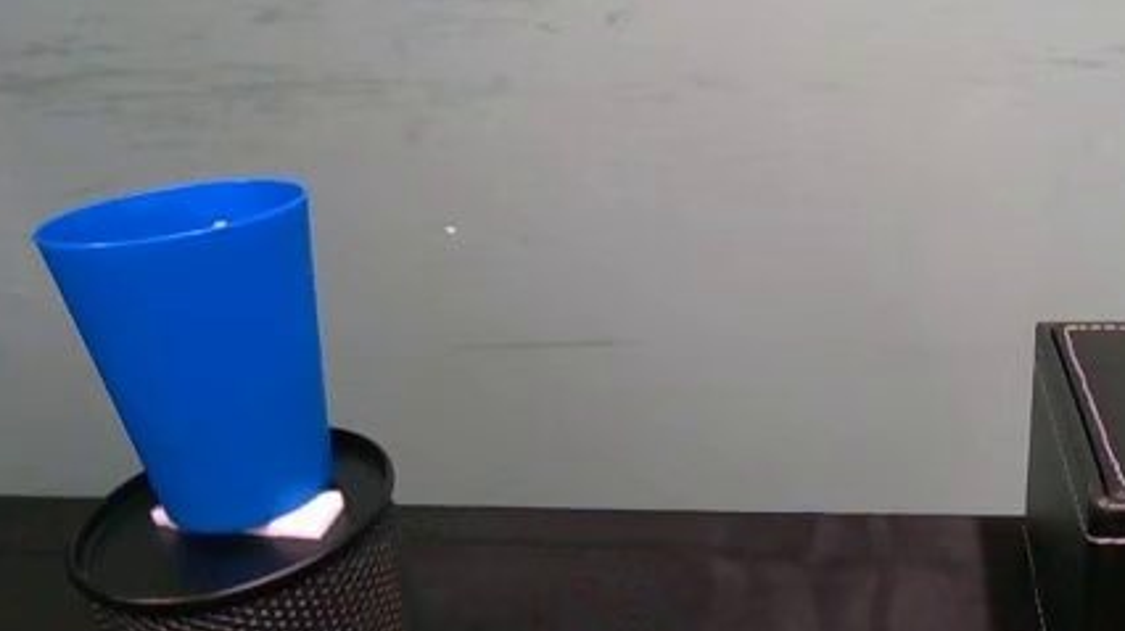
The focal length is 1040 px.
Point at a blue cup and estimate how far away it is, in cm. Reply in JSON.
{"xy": [188, 281], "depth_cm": 23.3}
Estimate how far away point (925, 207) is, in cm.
68.7
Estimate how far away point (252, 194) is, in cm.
28.0
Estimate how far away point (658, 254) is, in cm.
72.4
